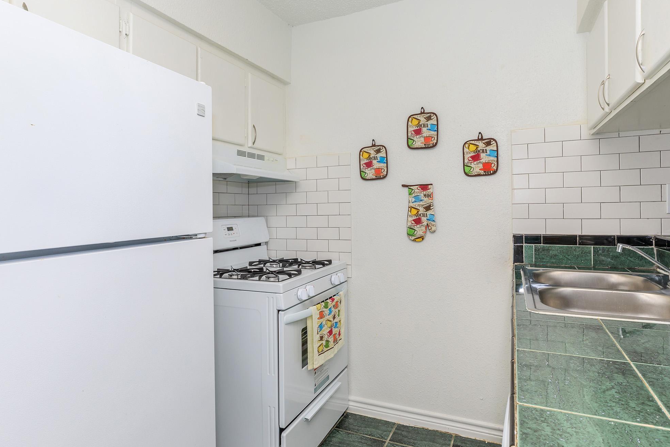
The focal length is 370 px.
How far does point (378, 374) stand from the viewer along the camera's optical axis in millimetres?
2292

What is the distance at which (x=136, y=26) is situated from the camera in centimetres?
165

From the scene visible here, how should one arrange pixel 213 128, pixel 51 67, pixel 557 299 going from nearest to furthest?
1. pixel 51 67
2. pixel 557 299
3. pixel 213 128

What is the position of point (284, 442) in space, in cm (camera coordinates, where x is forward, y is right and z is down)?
(167, -23, 100)

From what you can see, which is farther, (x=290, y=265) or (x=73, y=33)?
(x=290, y=265)

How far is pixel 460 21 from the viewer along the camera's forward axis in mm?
2107

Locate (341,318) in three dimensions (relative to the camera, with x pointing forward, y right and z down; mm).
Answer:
(2163, 46, 563)

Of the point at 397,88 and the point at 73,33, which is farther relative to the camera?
the point at 397,88

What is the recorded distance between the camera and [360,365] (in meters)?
2.35

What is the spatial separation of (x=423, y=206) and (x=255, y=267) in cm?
104

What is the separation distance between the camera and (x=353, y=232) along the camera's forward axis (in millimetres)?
2370

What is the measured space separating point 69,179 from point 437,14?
6.77ft

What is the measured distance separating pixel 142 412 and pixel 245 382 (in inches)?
28.5

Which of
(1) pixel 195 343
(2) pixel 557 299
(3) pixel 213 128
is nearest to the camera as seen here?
(1) pixel 195 343

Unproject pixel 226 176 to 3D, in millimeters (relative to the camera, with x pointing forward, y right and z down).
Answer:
(2173, -611, -262)

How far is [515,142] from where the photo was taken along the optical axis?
6.44 feet

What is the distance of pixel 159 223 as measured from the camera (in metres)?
1.15

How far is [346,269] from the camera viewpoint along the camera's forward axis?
238 centimetres

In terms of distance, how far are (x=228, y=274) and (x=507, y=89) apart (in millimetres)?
1788

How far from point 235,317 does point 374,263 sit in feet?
3.03

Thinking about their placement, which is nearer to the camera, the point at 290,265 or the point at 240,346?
the point at 240,346

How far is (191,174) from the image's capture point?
1.27m

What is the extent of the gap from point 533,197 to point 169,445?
1933 millimetres
